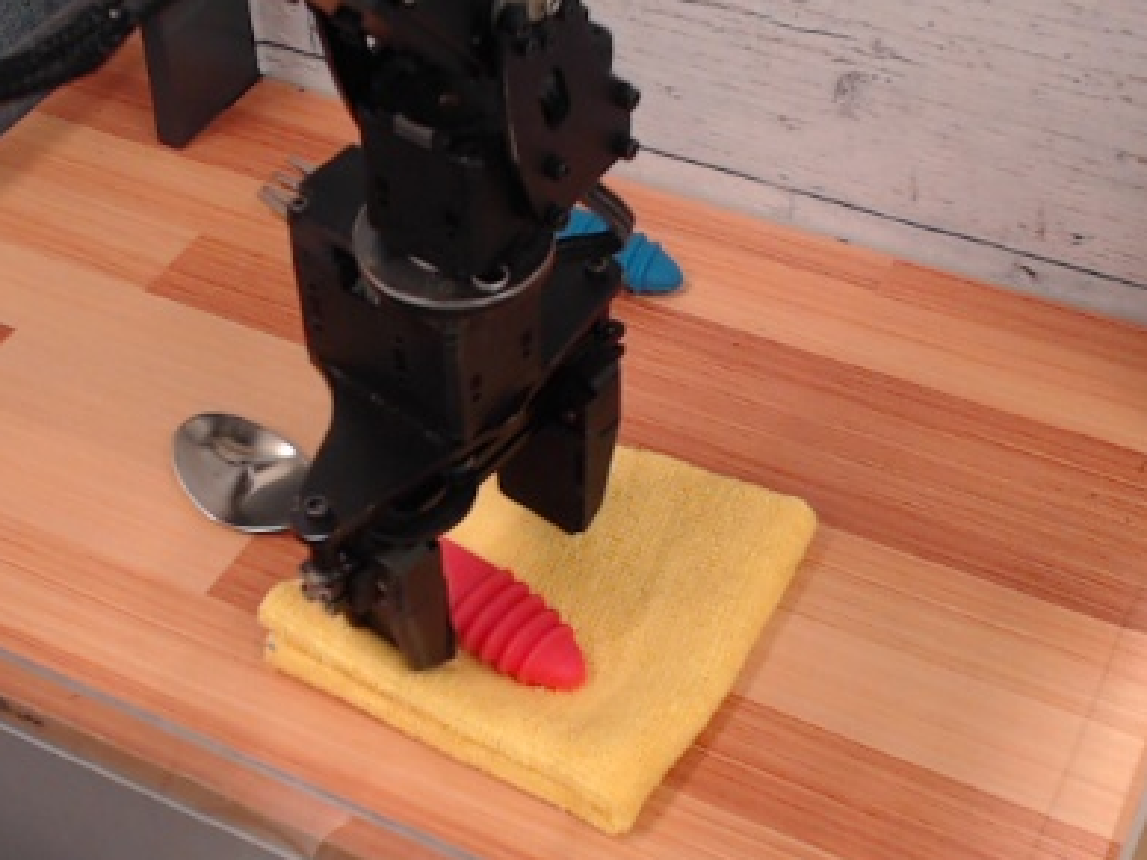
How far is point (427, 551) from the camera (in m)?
0.381
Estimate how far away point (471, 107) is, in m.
0.327
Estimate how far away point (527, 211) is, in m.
0.342
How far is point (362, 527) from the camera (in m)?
0.378
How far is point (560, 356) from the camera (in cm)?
39.7
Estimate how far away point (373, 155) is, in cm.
33.6
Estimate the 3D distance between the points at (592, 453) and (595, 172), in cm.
9.5
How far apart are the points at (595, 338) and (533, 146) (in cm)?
10.4
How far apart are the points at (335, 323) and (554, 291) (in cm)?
5.5
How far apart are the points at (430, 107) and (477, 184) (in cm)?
1.6
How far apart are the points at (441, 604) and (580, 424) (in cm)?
5.5
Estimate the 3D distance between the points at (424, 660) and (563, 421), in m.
0.065
